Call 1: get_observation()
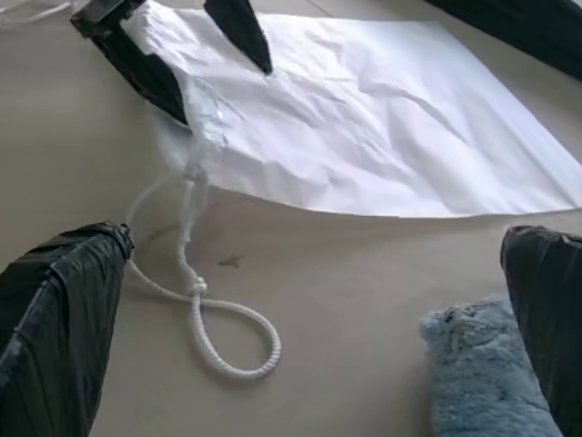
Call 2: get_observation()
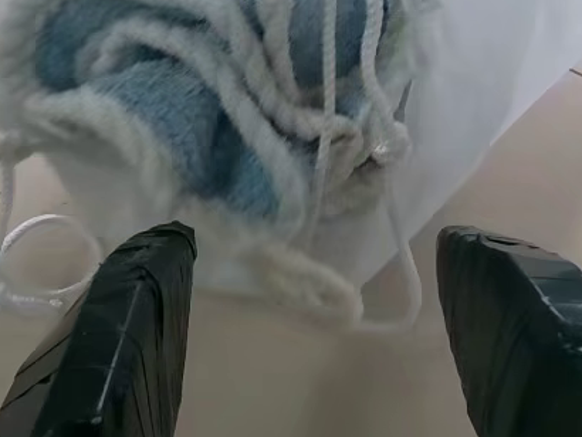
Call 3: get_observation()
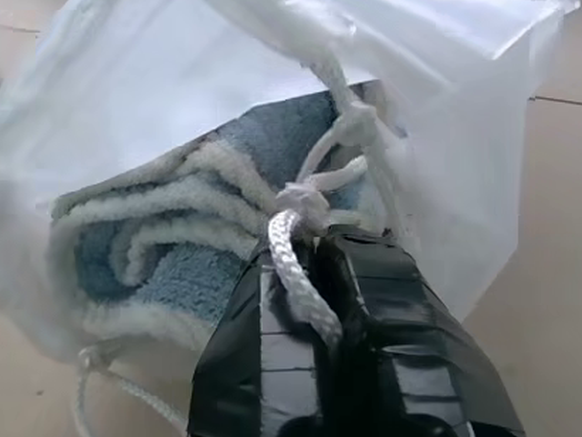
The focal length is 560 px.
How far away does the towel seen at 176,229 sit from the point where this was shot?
The depth is 11cm.
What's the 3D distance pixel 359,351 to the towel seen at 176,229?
approx 6cm
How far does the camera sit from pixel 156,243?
Somewhere near 11cm.
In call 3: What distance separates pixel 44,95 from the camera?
Approximately 11cm.
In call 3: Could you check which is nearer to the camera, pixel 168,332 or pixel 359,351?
The closer one is pixel 359,351.
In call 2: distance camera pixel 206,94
About 10cm from the camera.
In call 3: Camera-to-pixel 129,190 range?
Around 11cm.
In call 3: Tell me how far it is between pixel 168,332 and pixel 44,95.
About 6cm, straight-line.
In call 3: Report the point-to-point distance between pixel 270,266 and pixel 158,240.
Best guess: 4cm.
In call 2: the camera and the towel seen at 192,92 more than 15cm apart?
no
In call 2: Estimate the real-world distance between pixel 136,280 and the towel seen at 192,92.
My estimate is 4cm.
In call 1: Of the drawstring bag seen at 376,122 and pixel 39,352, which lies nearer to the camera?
Pixel 39,352, by the look of it.
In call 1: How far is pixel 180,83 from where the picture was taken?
Estimated at 27cm.
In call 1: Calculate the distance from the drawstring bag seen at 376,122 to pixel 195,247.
Just about 15cm.
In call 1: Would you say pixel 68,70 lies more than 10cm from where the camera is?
yes
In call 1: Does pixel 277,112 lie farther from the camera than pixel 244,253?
yes
